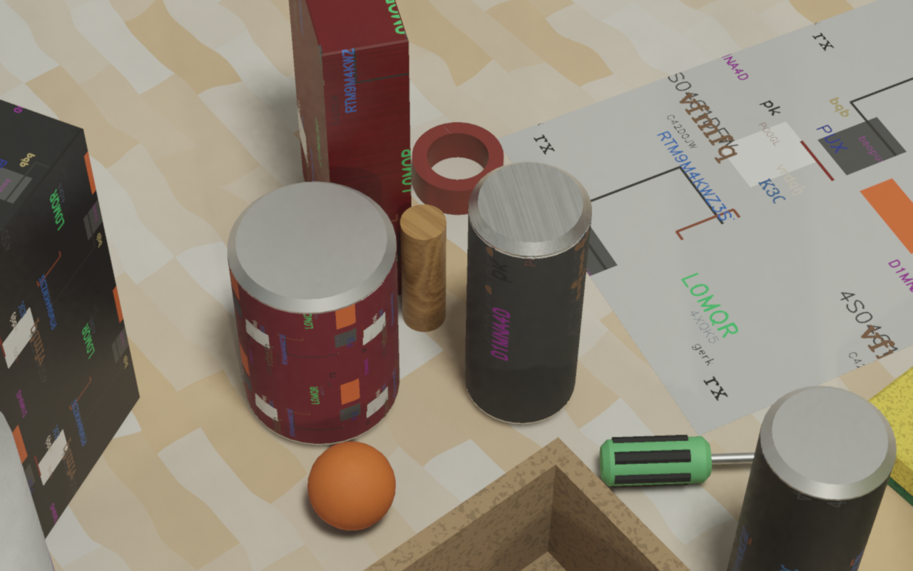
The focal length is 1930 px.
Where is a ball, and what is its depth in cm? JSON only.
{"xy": [352, 485], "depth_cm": 85.0}
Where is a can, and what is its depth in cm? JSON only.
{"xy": [525, 290], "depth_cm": 83.0}
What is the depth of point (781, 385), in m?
0.93
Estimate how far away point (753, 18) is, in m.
1.09
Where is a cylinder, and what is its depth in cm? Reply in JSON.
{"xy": [424, 267], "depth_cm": 90.9}
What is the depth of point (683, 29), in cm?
108.0
